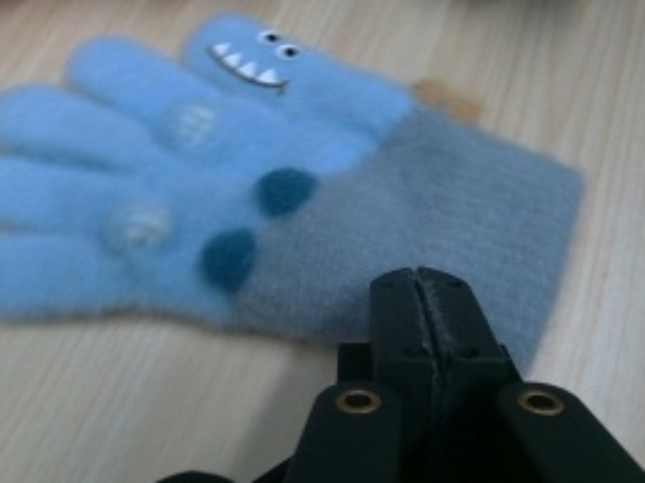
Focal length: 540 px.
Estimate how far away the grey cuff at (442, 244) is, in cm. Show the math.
Actual span: about 6.4 cm
Edge pixels: (304, 210), (561, 274)
Apparent span = sqrt((561 - 304)^2 + (274 - 210)^2) = 265 px
Distance from the camera = focal length * actual span / apparent span = 540 * 6.4 / 265 = 13.0 cm
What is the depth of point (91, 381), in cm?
10.9
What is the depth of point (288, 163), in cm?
13.3
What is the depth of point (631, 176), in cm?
14.8
